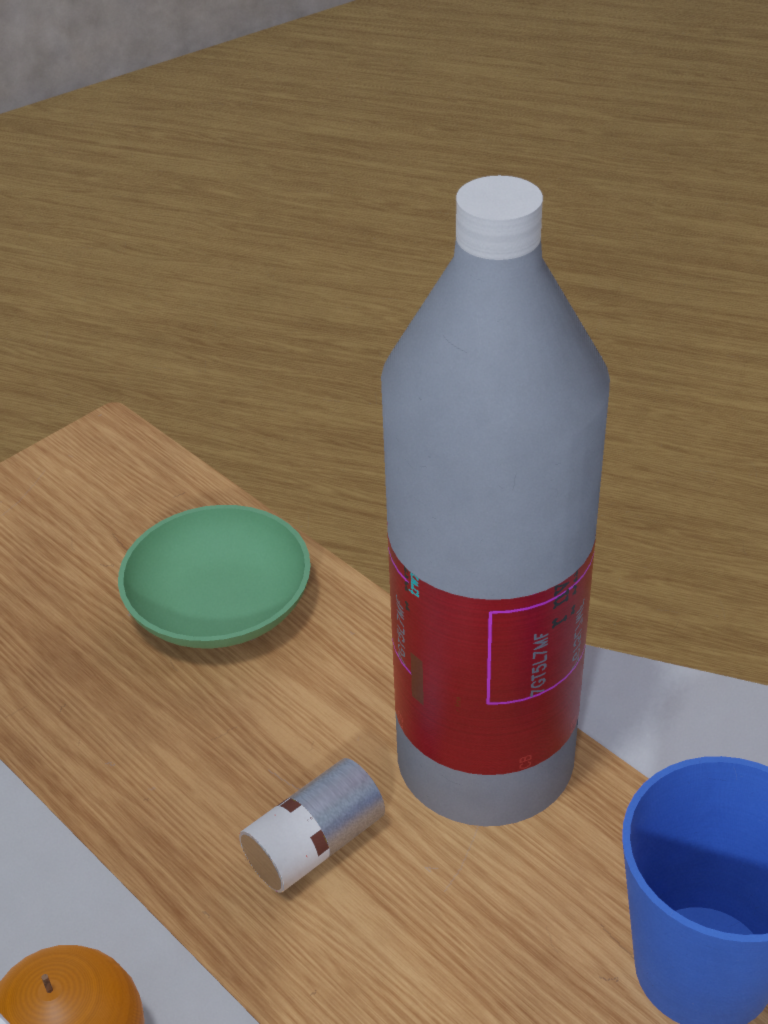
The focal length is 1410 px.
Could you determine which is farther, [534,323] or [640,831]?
[640,831]

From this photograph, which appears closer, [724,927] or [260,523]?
[724,927]

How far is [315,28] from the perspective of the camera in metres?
3.094

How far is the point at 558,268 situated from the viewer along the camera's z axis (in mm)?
2363

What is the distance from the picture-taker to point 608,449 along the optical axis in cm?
201.5

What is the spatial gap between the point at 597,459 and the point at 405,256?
6.254 ft

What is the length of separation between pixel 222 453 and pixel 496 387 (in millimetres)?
1556

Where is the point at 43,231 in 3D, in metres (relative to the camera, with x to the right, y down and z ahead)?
(-0.605, -0.498, 2.504)

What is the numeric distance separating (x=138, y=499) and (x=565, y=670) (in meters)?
0.336

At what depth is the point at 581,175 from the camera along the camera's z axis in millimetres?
2587

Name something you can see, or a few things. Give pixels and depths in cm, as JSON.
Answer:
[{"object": "battery", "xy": [312, 824], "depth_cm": 63.6}, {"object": "cup", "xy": [707, 881], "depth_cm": 61.9}]

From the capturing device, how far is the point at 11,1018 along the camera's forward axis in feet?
1.793

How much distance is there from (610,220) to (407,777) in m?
1.937

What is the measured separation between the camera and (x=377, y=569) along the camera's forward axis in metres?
1.851

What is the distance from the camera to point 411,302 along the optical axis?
230.3 centimetres

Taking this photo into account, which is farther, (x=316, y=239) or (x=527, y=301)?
(x=316, y=239)

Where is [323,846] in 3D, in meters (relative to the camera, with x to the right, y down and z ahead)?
(-0.027, 0.151, 0.638)

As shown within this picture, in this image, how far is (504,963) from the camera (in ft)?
2.022
